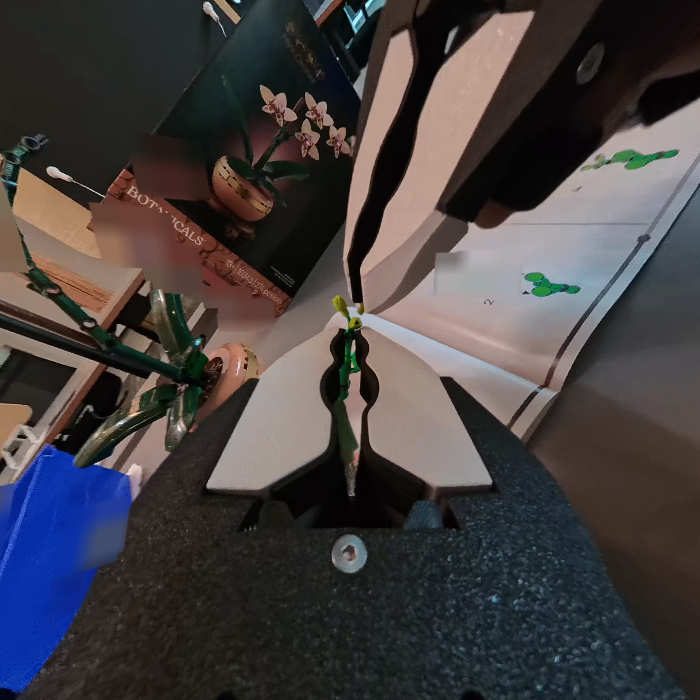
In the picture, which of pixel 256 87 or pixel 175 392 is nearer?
pixel 175 392

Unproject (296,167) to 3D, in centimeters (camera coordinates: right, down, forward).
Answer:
(-5.9, -20.0, 32.2)

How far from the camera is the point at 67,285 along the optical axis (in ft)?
6.74

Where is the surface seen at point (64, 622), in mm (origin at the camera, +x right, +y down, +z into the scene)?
(-199, 190, 205)

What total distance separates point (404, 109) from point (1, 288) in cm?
505.2

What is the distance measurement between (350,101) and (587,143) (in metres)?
0.35

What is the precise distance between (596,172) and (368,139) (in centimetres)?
16.3

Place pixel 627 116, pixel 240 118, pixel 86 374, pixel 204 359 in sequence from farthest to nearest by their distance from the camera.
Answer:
pixel 86 374, pixel 240 118, pixel 204 359, pixel 627 116

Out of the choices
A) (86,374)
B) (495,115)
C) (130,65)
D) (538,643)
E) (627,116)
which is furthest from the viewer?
(86,374)

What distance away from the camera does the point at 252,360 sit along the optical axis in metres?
0.22

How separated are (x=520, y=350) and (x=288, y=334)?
0.24 m

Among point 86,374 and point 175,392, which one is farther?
point 86,374

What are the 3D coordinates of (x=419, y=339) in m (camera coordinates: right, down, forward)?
(0.048, -0.007, 0.204)

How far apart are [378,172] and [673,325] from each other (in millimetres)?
137

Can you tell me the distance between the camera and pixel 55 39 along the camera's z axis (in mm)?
293

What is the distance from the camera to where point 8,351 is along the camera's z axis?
4.82 metres

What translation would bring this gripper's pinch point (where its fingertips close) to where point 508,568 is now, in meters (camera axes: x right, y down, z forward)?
(0.025, 0.044, -0.097)

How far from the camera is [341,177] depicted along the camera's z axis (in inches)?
14.05

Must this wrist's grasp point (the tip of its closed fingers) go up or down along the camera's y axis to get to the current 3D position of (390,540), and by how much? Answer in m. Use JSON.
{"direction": "down", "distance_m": 0.042}

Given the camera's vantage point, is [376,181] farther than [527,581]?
Yes

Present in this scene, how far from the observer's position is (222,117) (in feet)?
0.89

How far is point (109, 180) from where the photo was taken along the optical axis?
326mm

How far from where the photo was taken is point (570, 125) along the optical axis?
73 millimetres

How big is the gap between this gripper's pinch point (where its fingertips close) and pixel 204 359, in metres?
0.12

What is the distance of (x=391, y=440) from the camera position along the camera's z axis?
74mm

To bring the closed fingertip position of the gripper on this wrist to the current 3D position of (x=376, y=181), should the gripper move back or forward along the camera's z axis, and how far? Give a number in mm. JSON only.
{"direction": "back", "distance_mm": 36}

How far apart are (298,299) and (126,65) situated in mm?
308
